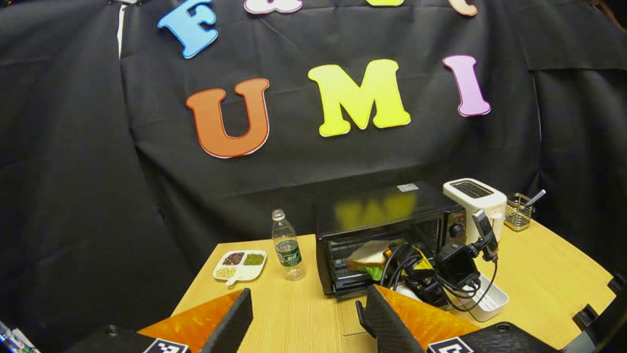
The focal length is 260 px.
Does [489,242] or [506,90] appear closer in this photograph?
[489,242]

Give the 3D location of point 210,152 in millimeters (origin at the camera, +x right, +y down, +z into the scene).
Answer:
(-368, -101, 839)

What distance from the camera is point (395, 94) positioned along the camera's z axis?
2.689ft

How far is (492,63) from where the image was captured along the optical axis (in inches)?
29.08

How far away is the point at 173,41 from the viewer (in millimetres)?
710

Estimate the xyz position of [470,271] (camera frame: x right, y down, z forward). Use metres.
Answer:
(0.258, 0.173, 0.322)

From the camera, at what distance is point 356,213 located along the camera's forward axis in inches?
20.82

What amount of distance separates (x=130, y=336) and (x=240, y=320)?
66mm

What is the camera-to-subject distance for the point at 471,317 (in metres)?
0.34

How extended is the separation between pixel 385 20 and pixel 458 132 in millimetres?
565

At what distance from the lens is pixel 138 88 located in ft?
2.40

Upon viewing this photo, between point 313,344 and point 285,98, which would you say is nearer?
point 313,344

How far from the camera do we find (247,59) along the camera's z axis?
77.5 centimetres

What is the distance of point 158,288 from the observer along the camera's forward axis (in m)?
0.73

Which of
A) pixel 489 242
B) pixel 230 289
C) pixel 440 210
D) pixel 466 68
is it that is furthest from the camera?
pixel 466 68

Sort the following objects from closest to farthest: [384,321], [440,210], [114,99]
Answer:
[384,321], [440,210], [114,99]

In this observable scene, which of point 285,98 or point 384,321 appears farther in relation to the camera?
point 285,98

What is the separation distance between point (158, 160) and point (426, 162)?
991mm

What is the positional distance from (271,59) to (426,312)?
2.930ft

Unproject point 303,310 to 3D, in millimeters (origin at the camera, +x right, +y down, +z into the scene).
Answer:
(-21, 335, 479)

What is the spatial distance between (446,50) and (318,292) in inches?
41.32

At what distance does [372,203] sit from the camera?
0.56 meters

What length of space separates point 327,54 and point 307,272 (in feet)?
2.63
